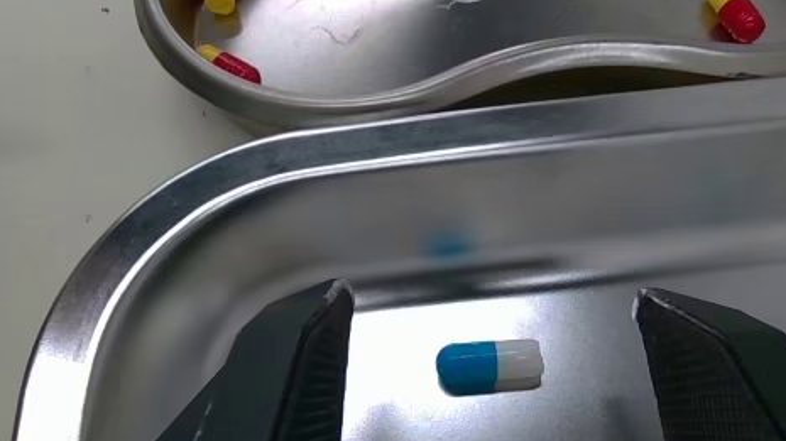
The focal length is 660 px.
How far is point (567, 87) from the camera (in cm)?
13.7
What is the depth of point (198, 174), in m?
0.120
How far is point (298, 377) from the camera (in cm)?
7.3
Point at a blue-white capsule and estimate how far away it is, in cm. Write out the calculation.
Location: (492, 367)
Endpoints: (436, 371), (543, 365)
Apparent size = √((543 - 436)² + (371 - 365)²) = 107 px
True size ≈ 2.1 cm
Distance from the camera = focal length · true size / apparent size = 660 · 2.1 / 107 = 13.0 cm
